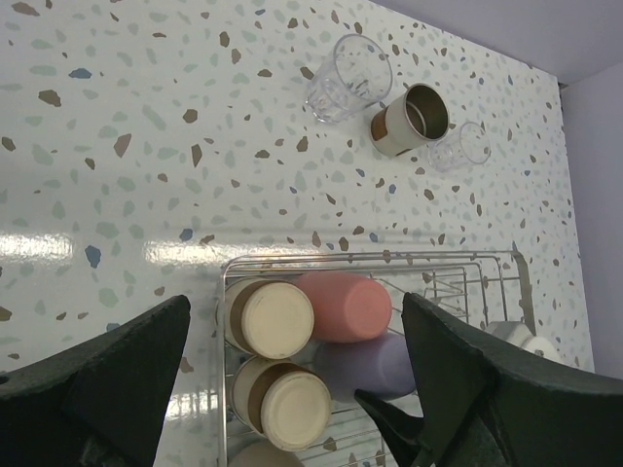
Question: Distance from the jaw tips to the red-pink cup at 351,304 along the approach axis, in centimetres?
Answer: 9.7 centimeters.

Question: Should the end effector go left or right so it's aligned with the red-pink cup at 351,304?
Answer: Right.

